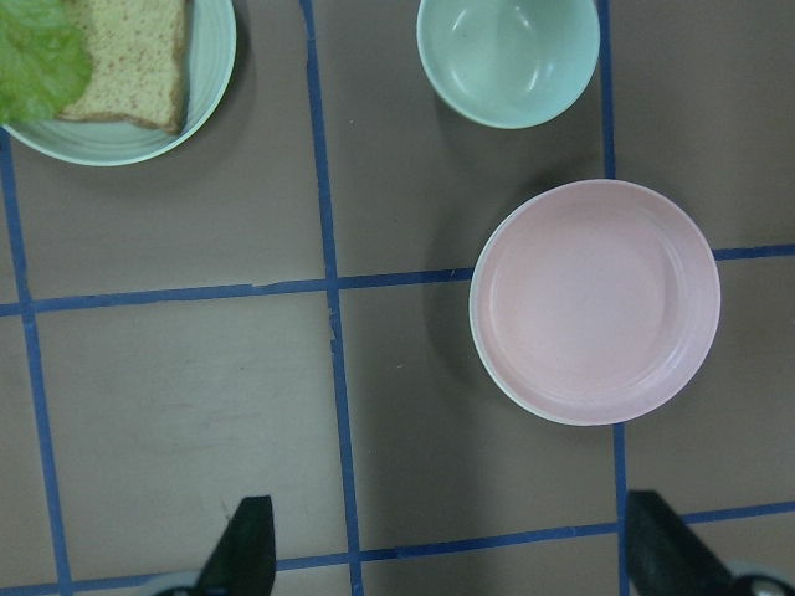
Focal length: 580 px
Input: If the camera were level and pointing due north, would the pink plate at (594, 297) be toward the east or west?
Output: East.
Input: If the pink plate at (594, 297) were pushed a little toward the right edge of the frame, would it get farther from the centre?
Output: Yes.
